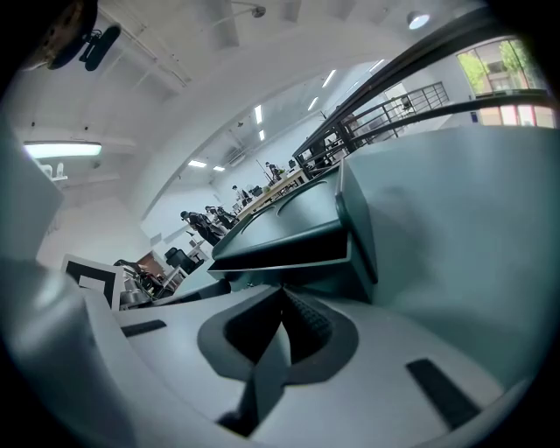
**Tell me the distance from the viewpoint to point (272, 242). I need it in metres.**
0.121 m.

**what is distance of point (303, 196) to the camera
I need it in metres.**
0.180 m.

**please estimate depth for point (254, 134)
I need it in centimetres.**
472.9 cm.

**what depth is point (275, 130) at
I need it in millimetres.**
4753 mm.

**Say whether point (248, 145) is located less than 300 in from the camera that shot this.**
Yes.

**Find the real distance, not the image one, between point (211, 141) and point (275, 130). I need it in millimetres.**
3672 mm.

